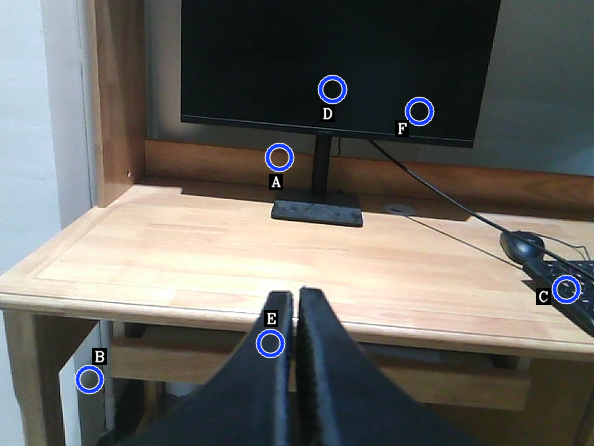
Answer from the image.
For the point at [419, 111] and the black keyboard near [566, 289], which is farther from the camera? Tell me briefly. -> That would be the point at [419, 111].
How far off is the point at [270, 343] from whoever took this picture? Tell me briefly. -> 0.088 meters, roughly.
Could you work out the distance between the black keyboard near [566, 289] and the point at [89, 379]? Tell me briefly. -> Around 0.940 meters.
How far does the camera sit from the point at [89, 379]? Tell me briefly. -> It's roughly 1.011 meters from the lens.
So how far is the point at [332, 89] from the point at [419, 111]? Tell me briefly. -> Estimated: 0.167 meters.
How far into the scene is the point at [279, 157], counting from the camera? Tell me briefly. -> Looks like 1.018 meters.
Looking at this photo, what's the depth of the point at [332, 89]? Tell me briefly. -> 0.840 meters or so.
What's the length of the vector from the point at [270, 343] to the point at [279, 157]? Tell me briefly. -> The distance is about 0.940 meters.
